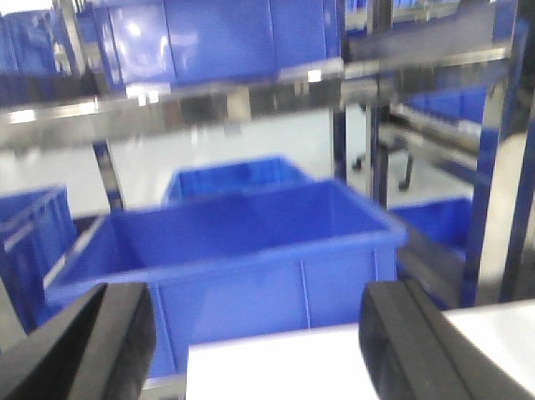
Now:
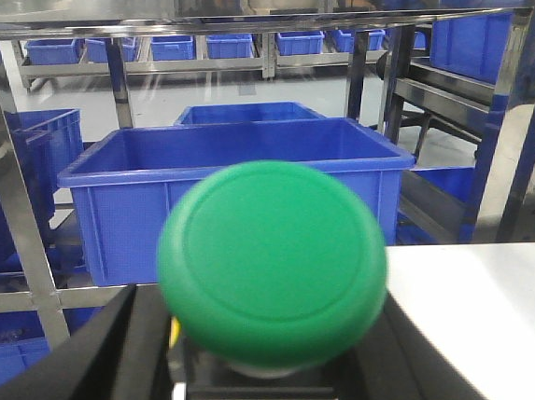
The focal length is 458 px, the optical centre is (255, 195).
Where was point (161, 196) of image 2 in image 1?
[156, 306]
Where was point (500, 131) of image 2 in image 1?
[490, 198]
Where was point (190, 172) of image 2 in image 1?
[182, 276]
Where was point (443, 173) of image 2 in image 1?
[437, 209]
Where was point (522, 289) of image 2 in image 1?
out of view
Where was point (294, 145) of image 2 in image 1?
[285, 212]
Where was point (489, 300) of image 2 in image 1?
hidden
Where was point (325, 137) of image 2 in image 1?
[315, 200]
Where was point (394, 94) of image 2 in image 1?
[378, 142]
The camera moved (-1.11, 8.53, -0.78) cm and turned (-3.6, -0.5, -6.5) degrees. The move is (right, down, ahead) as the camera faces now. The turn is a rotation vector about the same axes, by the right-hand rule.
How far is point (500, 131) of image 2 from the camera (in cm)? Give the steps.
Match in image 1: (490, 198)
Lens distortion: small
With the camera's turn undone = (490, 198) rotated by (3.6, 0.5, 6.5) degrees = (495, 196)
Parallax in y = 196 - 131 = 65 px
Pixels from centre = 196 - 195 = 1 px
Depth = (focal length * move down - pixels from centre * move ahead) / parallax = (458 * 8.53 - 1 * (-0.78)) / 65 = (3906.74 - (-0.78)) / 65 = 3907.52 / 65 = 60.1 cm
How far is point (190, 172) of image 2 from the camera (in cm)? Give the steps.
Match in image 1: (182, 276)
Lens distortion: small
With the camera's turn undone = (182, 276) rotated by (3.6, 0.5, 6.5) degrees = (180, 238)
Parallax in y = 238 - 172 = 66 px
Pixels from centre = 238 - 195 = 43 px
Depth = (focal length * move down - pixels from centre * move ahead) / parallax = (458 * 8.53 - 43 * (-0.78)) / 66 = (3906.74 - (-33.54)) / 66 = 3940.28 / 66 = 59.7 cm
